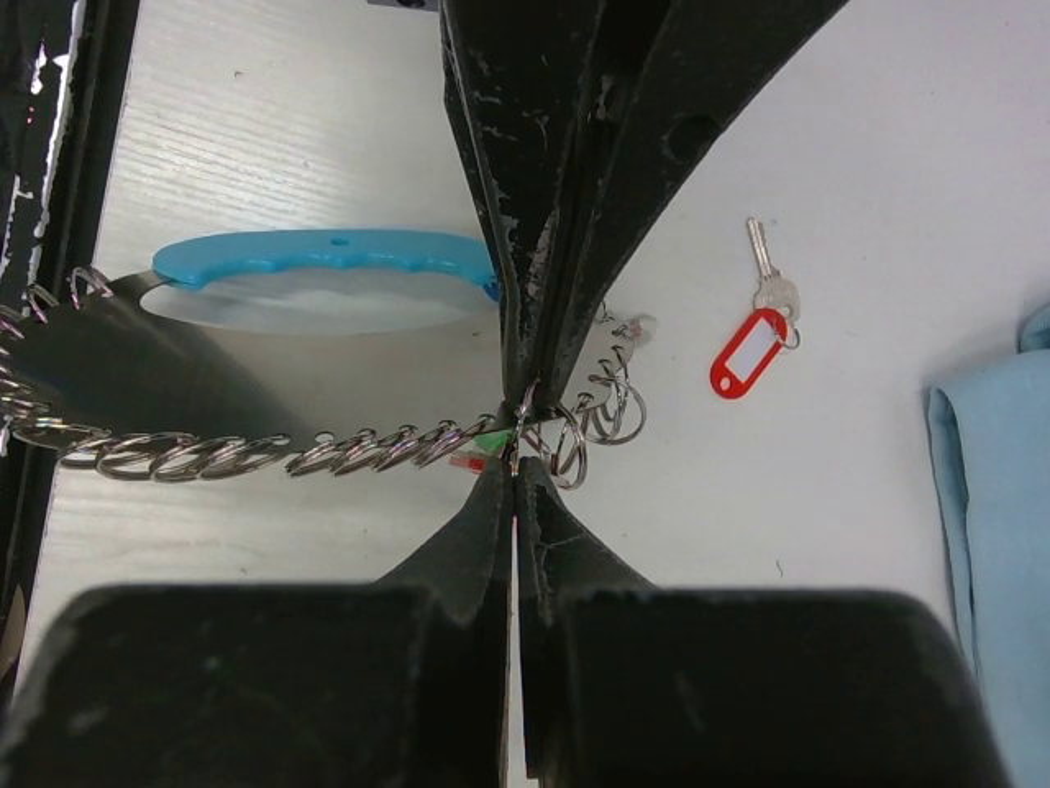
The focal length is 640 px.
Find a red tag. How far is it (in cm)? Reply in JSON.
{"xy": [760, 337], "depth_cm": 29.7}
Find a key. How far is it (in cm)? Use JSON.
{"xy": [778, 294], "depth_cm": 30.0}
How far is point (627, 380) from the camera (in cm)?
27.8
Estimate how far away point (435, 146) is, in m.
0.25
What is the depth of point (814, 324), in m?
0.31
